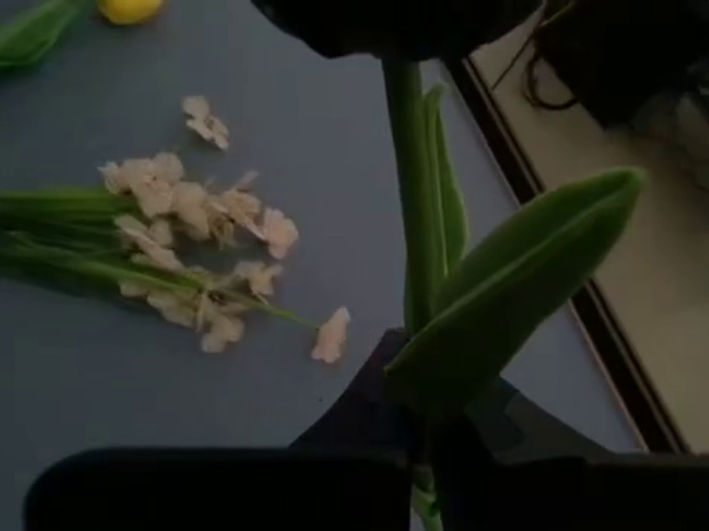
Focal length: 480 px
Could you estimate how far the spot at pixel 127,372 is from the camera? 9.4 in.
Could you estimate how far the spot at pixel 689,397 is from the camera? 66.3 in.
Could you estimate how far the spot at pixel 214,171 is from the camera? 12.2 in.
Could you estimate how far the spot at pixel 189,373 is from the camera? 9.8 in.
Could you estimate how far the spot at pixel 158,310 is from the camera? 10.0 in.
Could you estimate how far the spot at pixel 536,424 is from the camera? 2.5 in.
